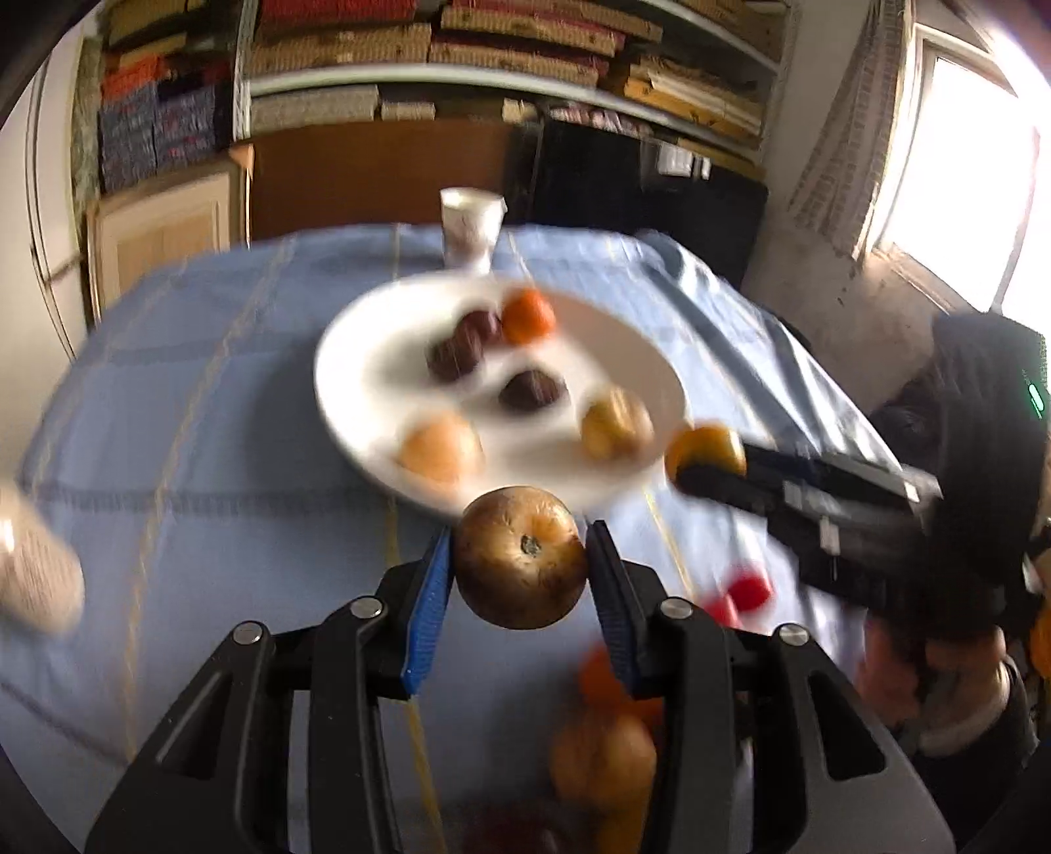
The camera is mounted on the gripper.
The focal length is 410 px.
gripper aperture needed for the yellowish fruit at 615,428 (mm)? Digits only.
43
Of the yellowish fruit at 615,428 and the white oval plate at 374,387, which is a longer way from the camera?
white oval plate
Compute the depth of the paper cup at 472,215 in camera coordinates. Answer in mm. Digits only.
381
